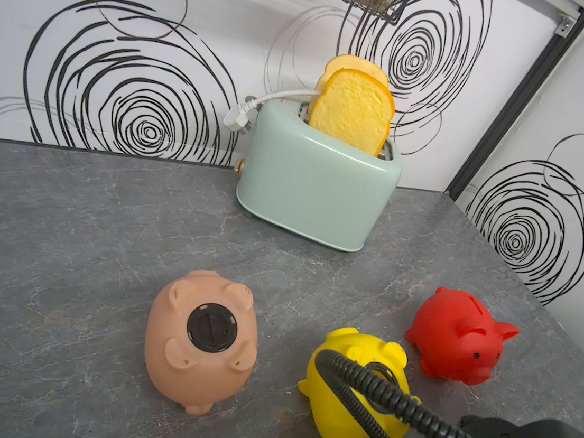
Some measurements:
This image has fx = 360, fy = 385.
**Question:** is the pale pink piggy bank @ column 201, row 323 less than 0.05 meters across
(Y/N)
**Answer:** N.

**Question:** Someone wants to drag the pale pink piggy bank @ column 201, row 323 to the red piggy bank @ column 458, row 336. Do they drag it right or left in the picture?
**Answer:** Right.

